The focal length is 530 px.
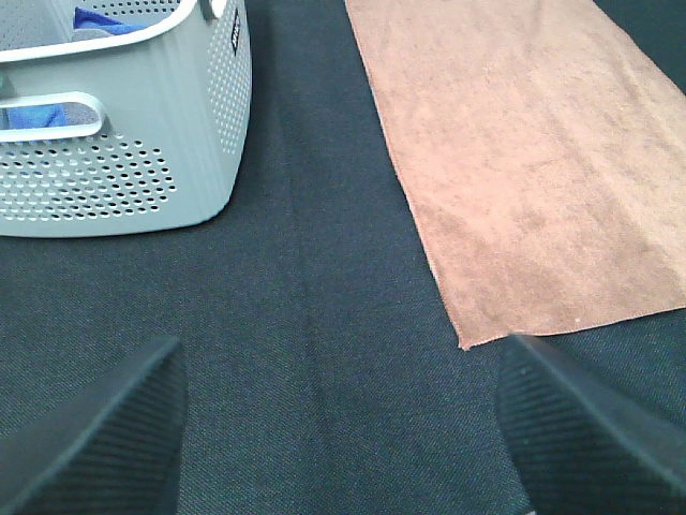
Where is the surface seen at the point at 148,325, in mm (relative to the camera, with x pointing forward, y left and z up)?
(389, 141, -67)

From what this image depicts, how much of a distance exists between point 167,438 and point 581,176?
0.47m

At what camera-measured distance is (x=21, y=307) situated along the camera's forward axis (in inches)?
15.85

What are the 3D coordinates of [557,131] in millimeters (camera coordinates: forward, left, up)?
(530, -216, 102)

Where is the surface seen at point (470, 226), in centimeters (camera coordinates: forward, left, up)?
(45.6, -11.1, 0.6)

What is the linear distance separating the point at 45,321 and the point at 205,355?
126 mm

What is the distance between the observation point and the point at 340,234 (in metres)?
0.44

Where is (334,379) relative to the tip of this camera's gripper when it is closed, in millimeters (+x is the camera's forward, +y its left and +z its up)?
(239, 4, -67)

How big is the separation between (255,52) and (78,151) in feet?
1.03

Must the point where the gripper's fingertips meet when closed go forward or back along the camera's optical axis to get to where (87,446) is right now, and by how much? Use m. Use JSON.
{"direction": "back", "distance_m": 0.045}

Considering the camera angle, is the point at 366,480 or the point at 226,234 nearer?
the point at 366,480

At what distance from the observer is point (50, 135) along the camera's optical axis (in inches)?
13.50

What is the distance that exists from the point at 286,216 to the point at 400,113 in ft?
0.59

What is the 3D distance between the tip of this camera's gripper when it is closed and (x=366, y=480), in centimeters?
23.0

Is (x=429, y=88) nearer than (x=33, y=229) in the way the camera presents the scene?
No

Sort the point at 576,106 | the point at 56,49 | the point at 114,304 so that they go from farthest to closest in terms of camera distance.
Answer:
1. the point at 576,106
2. the point at 114,304
3. the point at 56,49

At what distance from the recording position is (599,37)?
0.64m

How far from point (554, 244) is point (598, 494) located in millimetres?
390

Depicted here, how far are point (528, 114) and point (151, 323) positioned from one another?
413 mm

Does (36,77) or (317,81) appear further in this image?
(317,81)

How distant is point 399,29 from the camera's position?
2.153 ft

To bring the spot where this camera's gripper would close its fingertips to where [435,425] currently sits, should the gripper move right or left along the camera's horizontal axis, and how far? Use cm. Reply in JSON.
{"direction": "right", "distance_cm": 6.1}

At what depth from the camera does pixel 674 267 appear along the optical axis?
0.42m

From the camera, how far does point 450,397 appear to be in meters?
0.35

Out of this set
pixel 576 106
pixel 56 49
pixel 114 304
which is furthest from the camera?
pixel 576 106

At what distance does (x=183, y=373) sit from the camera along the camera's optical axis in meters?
0.12

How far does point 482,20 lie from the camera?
666 mm
